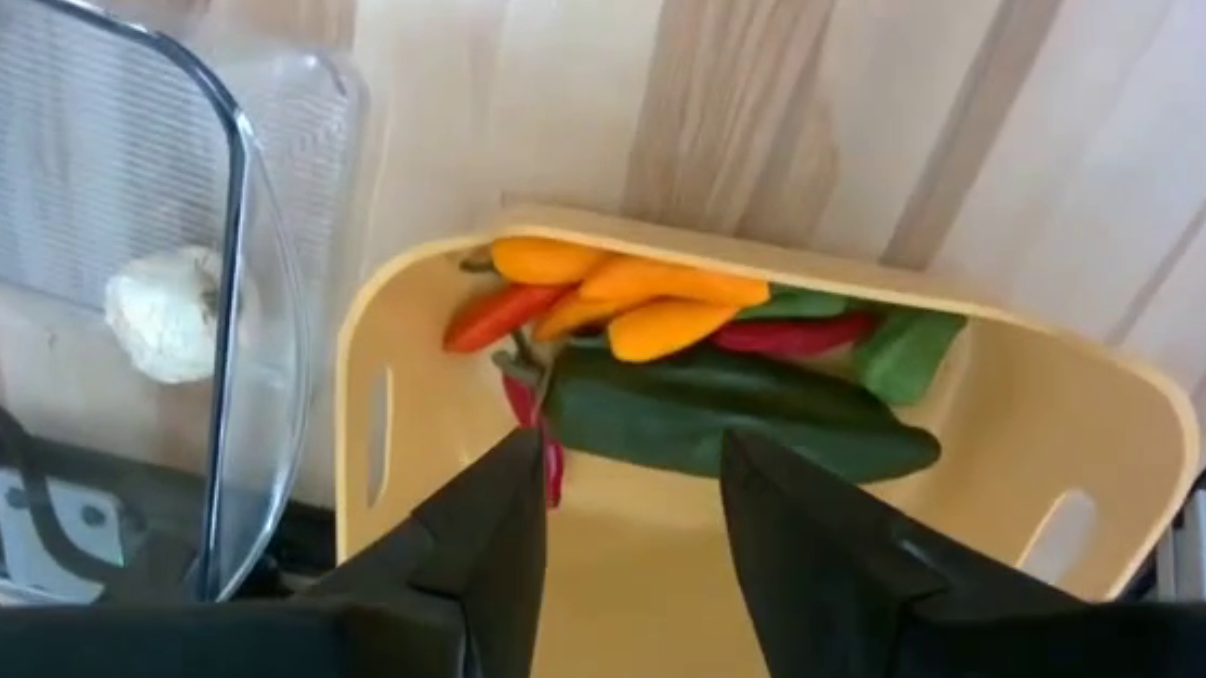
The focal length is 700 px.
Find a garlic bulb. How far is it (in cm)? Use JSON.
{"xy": [163, 313], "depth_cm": 21.2}
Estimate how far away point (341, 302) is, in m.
0.250
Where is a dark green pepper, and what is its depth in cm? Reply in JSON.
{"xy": [737, 408], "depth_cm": 22.2}
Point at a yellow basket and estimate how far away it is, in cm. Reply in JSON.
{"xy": [1105, 408], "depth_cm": 17.6}
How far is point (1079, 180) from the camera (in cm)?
21.0
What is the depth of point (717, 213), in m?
0.225
